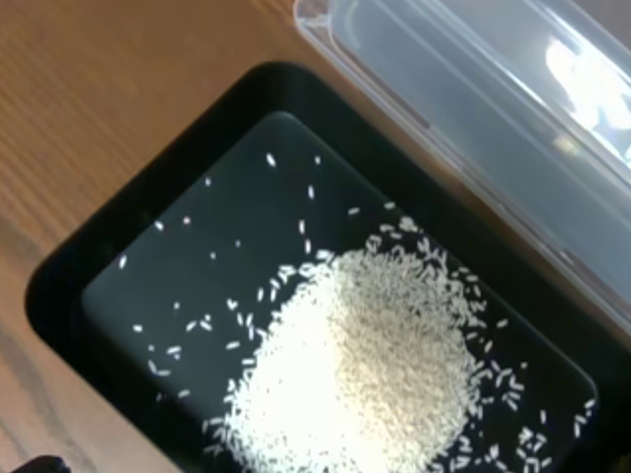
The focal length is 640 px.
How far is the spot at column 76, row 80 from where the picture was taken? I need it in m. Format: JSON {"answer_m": 0.373}
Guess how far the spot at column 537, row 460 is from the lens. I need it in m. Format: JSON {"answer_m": 0.334}
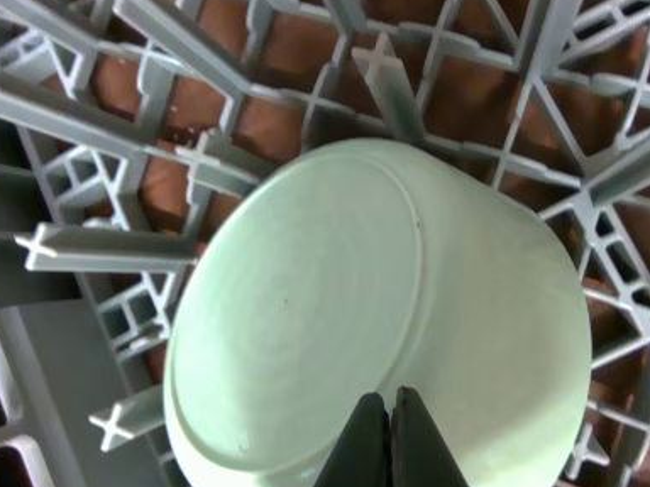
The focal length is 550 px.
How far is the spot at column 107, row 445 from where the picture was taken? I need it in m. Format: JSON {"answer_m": 0.150}
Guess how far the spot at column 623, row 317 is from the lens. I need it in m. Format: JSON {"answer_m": 0.190}
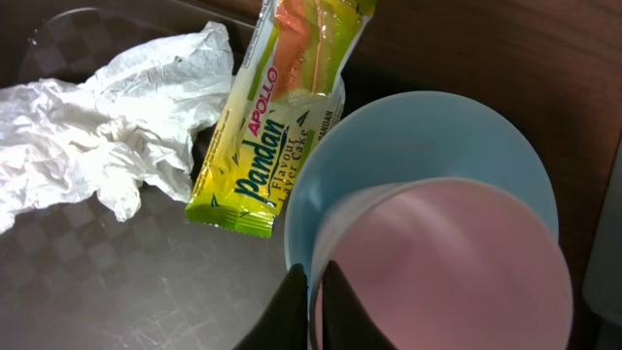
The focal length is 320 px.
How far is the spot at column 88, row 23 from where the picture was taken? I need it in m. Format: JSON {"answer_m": 0.158}
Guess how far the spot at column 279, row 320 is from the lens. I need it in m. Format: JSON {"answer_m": 0.061}
